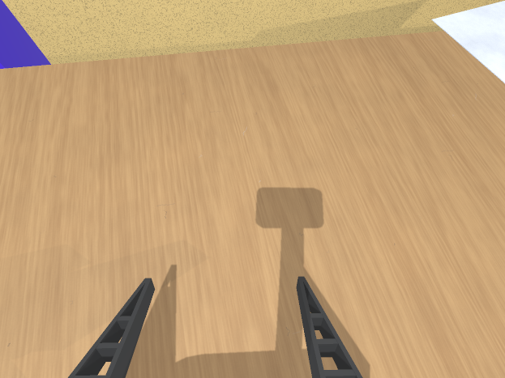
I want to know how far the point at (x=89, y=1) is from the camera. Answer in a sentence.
The z-distance from the camera to the point at (x=89, y=1) is 14 inches.
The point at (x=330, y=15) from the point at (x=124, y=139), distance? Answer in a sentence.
The distance from the point at (x=330, y=15) to the point at (x=124, y=139) is 19 inches.
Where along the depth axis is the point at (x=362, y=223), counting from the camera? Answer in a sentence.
Measured from the camera, the point at (x=362, y=223) is 7 inches away.
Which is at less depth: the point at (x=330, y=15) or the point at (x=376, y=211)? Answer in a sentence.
Comparing how far the point at (x=330, y=15) and the point at (x=376, y=211) are from the camera, the nearer is the point at (x=376, y=211).
